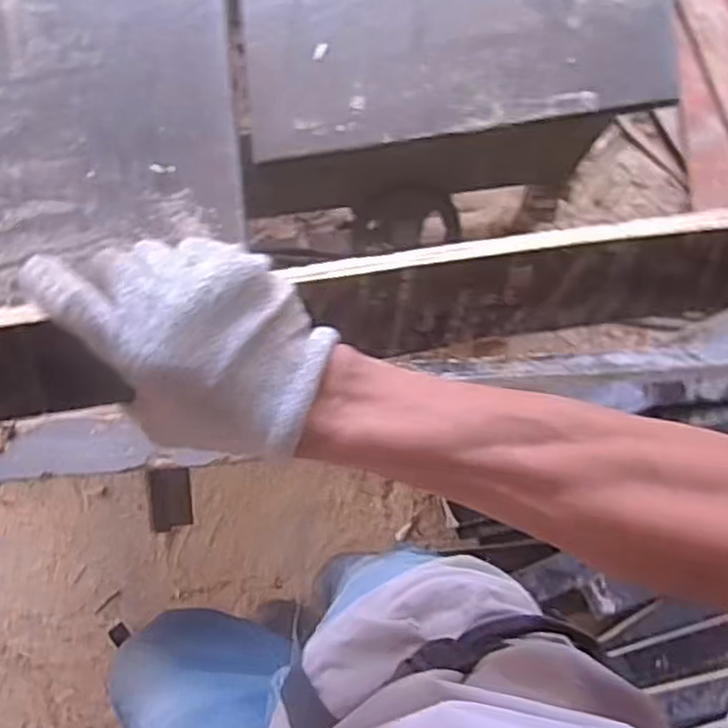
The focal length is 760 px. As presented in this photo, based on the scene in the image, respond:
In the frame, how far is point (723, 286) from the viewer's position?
502 millimetres

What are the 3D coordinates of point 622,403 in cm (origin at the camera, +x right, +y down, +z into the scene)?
(42.4, 7.9, 137.3)

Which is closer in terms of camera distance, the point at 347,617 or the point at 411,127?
the point at 347,617

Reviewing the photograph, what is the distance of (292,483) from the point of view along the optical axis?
153.5 cm

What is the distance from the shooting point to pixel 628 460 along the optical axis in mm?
357

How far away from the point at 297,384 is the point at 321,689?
0.828ft

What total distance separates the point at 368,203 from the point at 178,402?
25.07 inches

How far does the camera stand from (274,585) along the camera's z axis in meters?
1.526

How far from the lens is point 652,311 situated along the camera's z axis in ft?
1.662

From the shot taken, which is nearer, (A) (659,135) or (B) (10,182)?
(B) (10,182)

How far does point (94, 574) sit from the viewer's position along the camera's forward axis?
156.0 centimetres

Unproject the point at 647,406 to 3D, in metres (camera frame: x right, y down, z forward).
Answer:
(0.481, 0.087, 1.421)

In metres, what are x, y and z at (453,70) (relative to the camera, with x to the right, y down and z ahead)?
(0.076, -0.272, 0.779)

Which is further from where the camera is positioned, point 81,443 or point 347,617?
point 81,443

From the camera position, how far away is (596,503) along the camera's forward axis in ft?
1.150

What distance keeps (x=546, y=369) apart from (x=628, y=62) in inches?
11.48

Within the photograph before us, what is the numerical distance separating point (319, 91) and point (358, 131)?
0.056 meters

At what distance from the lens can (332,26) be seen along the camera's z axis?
0.782 meters

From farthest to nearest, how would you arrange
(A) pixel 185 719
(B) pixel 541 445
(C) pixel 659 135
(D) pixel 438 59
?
(C) pixel 659 135, (D) pixel 438 59, (A) pixel 185 719, (B) pixel 541 445

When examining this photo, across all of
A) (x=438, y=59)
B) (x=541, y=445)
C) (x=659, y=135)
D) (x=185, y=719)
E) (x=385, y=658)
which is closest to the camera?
(x=541, y=445)

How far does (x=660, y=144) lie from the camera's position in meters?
1.530

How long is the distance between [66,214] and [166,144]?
5.04 inches

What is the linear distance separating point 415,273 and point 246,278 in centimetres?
10.7
